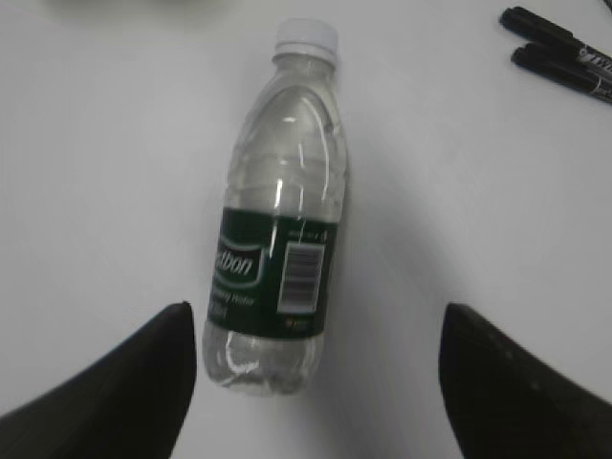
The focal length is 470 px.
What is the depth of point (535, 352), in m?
0.267
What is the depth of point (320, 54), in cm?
23.6
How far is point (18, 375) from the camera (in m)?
0.255
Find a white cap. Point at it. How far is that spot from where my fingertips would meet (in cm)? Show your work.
Where the fingertips would meet: at (316, 351), depth ≈ 12.0 cm
White cap: at (311, 37), depth ≈ 23.9 cm
Forward = object depth - fingertip depth = 23.9 - 12.0 = 11.9 cm
Right of the fingertips ≈ 0.0 cm
Down from the fingertips ≈ -12.4 cm
Straight-line distance = √(forward² + right² + down²) = √(11.9² + 0.0² + (-12.4)²) = 17.2 cm
